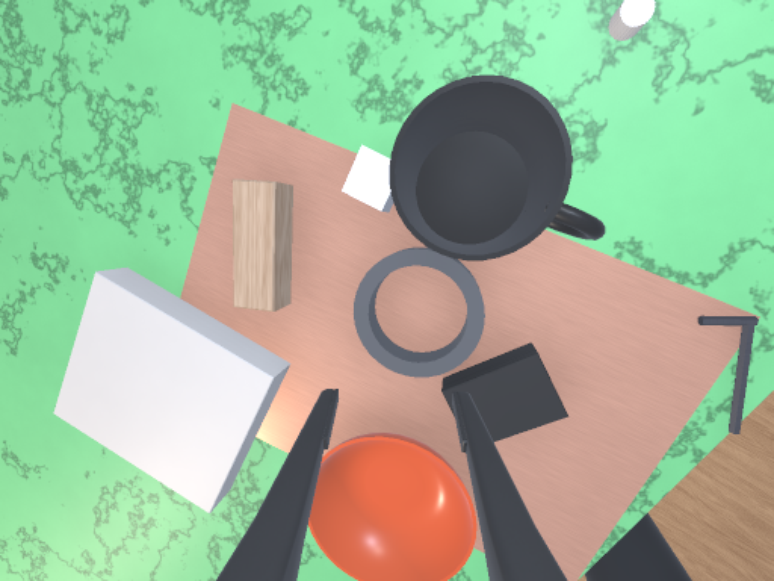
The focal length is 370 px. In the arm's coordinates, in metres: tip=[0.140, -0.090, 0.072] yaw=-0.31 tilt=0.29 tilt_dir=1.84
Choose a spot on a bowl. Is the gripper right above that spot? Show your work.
Bowl: at (392, 510)
Going straight down, the gripper lands at: (427, 306)
Offset right in the picture ≈ -0.028 m
Offset up in the picture ≈ -0.193 m
Picture right, in the arm's axes = (cos(yaw), sin(yaw)) = (cos(-0.31), sin(-0.31)) = (0.952, -0.305)
Picture up, in the arm's axes = (-sin(yaw), cos(yaw)) = (0.305, 0.952)
Move = offset right · picture right + offset up · picture up = -0.028 · (0.952, -0.305) + (-0.193) · (0.305, 0.952) = (-0.086, -0.175) m
Target = tip + move = (0.140, -0.090) + (-0.086, -0.175) = (0.054, -0.265) m
Length of the move = √((-0.086)² + (-0.175)²) = 0.195 m
Lined up (within 0.02 m)? 0.195 ≥ 0.02, so no
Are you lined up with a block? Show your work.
Block: at (510, 392)
Going straight down, the gripper lands at: (427, 306)
Offset right in the picture ≈ 0.064 m
Offset up in the picture ≈ -0.056 m
Picture right, in the arm's axes = (cos(yaw), sin(yaw)) = (cos(-0.31), sin(-0.31)) = (0.952, -0.305)
Picture up, in the arm's axes = (-sin(yaw), cos(yaw)) = (0.305, 0.952)
Move = offset right · picture right + offset up · picture up = 0.064 · (0.952, -0.305) + (-0.056) · (0.305, 0.952) = (0.044, -0.073) m
Target = tip + move = (0.140, -0.090) + (0.044, -0.073) = (0.184, -0.163) m
Length of the move = √(0.044² + (-0.073)²) = 0.085 m
Lined up (within 0.02 m)? 0.085 ≥ 0.02, so no
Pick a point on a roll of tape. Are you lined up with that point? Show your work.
Roll of tape: at (404, 356)
Going straight down, the gripper lands at: (427, 306)
Offset right in the picture ≈ -0.017 m
Offset up in the picture ≈ -0.038 m
Picture right, in the arm's axes = (cos(yaw), sin(yaw)) = (cos(-0.31), sin(-0.31)) = (0.952, -0.305)
Picture up, in the arm's axes = (-sin(yaw), cos(yaw)) = (0.305, 0.952)
Move = offset right · picture right + offset up · picture up = -0.017 · (0.952, -0.305) + (-0.038) · (0.305, 0.952) = (-0.028, -0.031) m
Target = tip + move = (0.140, -0.090) + (-0.028, -0.031) = (0.112, -0.121) m
Length of the move = √((-0.028)² + (-0.031)²) = 0.042 m
Lined up (within 0.02 m)? 0.042 ≥ 0.02, so no
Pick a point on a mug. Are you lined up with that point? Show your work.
Mug: at (486, 170)
Going straight down, the gripper lands at: (427, 306)
Offset right in the picture ≈ 0.041 m
Offset up in the picture ≈ 0.105 m
Picture right, in the arm's axes = (cos(yaw), sin(yaw)) = (cos(-0.31), sin(-0.31)) = (0.952, -0.305)
Picture up, in the arm's axes = (-sin(yaw), cos(yaw)) = (0.305, 0.952)
Move = offset right · picture right + offset up · picture up = 0.041 · (0.952, -0.305) + 0.105 · (0.305, 0.952) = (0.071, 0.087) m
Target = tip + move = (0.140, -0.090) + (0.071, 0.087) = (0.211, -0.003) m
Length of the move = √(0.071² + 0.087²) = 0.112 m
Lined up (within 0.02 m)? 0.112 ≥ 0.02, so no
